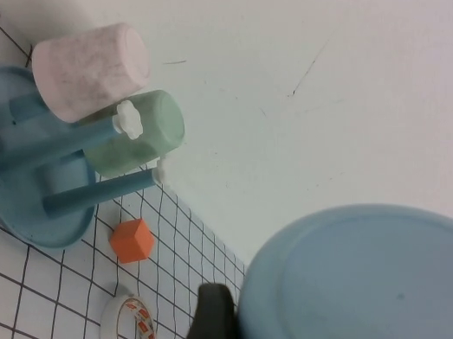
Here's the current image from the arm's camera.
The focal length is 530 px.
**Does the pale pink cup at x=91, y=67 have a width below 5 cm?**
nope

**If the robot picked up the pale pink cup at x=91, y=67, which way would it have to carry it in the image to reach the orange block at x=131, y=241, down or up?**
down

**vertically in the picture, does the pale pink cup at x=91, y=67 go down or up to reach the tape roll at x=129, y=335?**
down

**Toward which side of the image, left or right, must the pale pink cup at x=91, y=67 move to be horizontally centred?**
right

